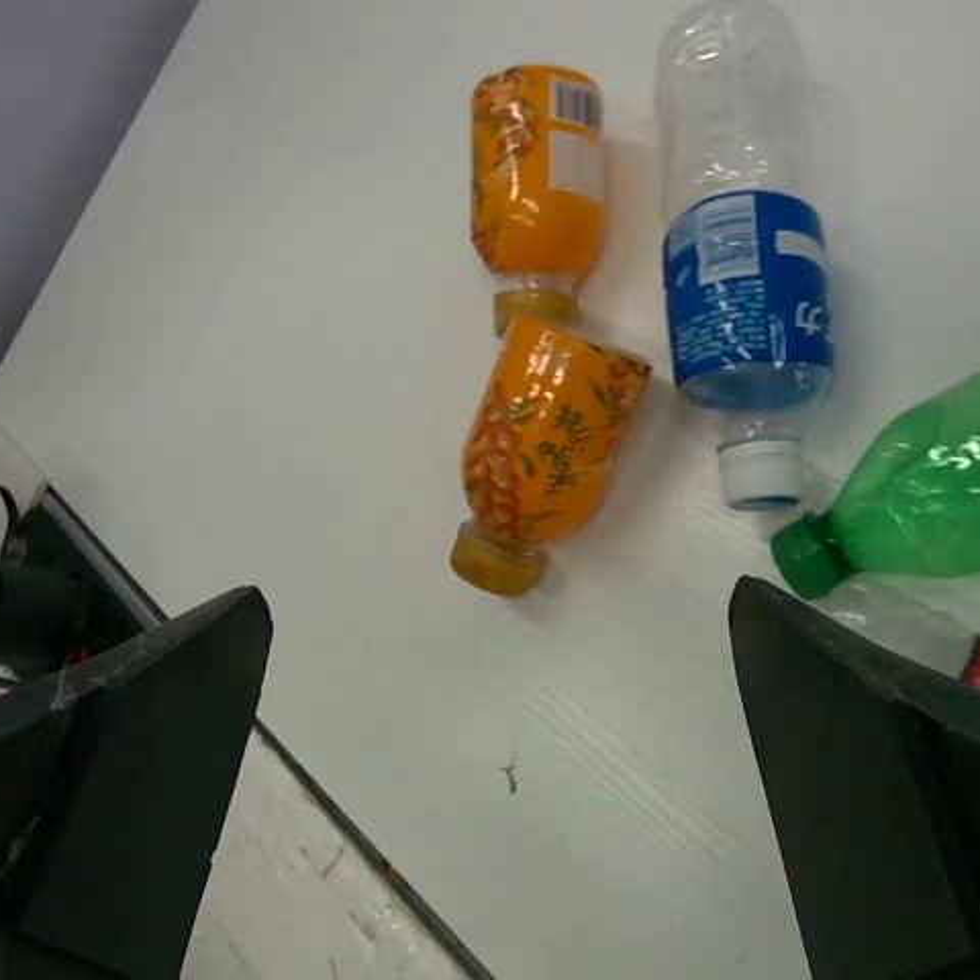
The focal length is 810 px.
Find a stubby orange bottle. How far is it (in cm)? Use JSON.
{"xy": [560, 399], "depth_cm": 31.3}
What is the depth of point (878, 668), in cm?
9.8
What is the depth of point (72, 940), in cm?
8.6
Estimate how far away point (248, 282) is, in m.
0.523
